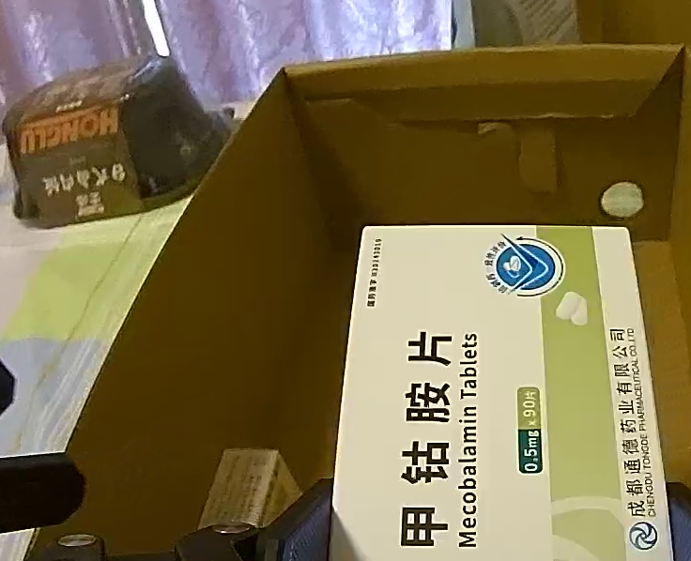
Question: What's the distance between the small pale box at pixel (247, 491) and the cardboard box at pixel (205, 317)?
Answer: The distance is about 7.1 cm.

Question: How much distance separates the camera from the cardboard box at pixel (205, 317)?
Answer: I'd estimate 28.2 cm.

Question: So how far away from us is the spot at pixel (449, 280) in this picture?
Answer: Approximately 15.2 cm.

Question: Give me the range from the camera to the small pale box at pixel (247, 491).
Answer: The camera is 27.1 cm from the small pale box at pixel (247, 491).

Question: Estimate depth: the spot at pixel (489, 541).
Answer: Close to 11.6 cm.

